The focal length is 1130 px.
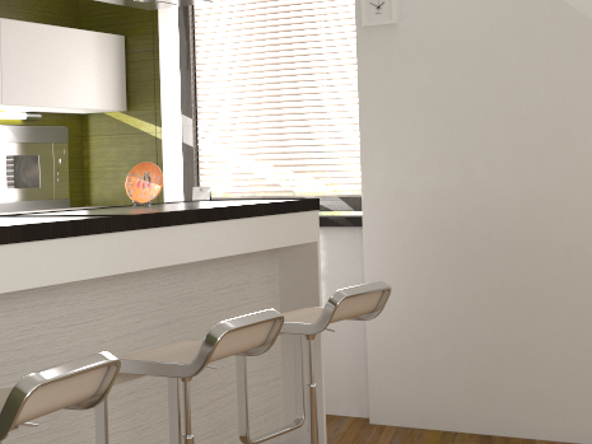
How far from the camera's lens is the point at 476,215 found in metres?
5.40

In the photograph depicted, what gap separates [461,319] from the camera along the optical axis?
17.9 feet

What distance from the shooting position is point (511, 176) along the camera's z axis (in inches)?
209

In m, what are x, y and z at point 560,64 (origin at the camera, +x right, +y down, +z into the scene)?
(1.20, -0.72, 5.18)

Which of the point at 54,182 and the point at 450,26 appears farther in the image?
the point at 54,182

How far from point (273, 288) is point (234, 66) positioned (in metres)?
1.59

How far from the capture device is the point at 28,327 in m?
3.70

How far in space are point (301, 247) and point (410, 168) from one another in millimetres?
723

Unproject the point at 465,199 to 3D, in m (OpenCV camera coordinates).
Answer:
(0.80, -0.11, 5.42)

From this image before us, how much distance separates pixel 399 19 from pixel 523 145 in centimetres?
87

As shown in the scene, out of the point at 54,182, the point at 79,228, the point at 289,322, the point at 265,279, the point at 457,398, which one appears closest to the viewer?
the point at 79,228

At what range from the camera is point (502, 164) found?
533cm

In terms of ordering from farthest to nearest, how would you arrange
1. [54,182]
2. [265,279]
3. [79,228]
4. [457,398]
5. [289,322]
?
[54,182] > [457,398] > [265,279] > [289,322] > [79,228]

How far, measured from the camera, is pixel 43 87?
572 centimetres

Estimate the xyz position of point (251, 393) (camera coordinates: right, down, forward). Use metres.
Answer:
(-0.20, 0.75, 5.04)

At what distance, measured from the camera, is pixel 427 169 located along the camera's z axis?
216 inches

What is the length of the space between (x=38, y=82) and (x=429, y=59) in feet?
6.48

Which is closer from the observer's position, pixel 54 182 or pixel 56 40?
pixel 56 40

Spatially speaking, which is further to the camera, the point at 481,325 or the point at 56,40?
the point at 56,40

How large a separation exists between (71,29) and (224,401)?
2.27m

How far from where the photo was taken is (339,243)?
5.85 m

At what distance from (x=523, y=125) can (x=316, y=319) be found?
177 cm

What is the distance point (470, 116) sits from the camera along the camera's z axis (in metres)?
5.38
